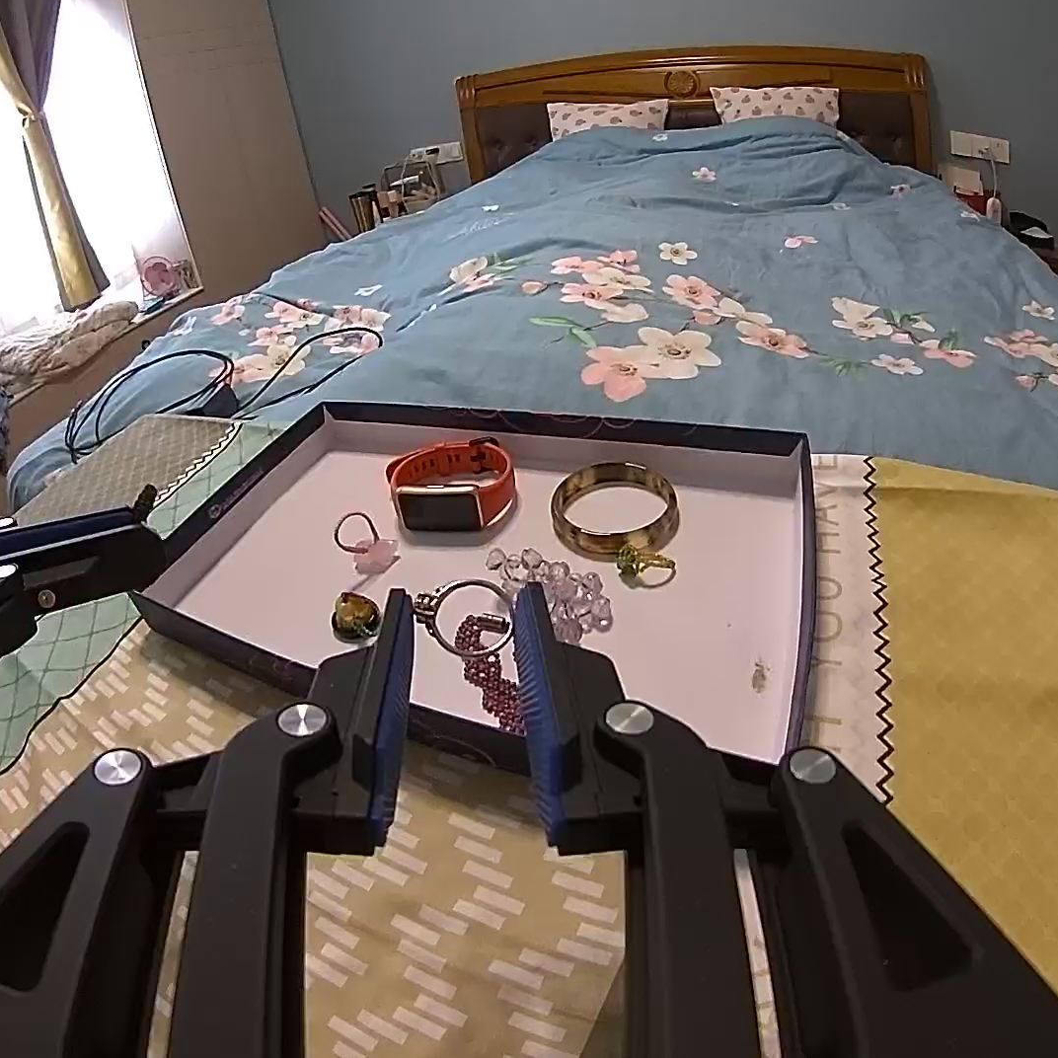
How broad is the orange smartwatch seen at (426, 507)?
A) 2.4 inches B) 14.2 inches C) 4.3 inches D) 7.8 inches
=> A
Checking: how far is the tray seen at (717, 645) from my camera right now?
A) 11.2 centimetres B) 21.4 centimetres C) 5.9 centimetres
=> B
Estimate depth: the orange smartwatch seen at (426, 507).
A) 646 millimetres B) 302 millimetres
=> B
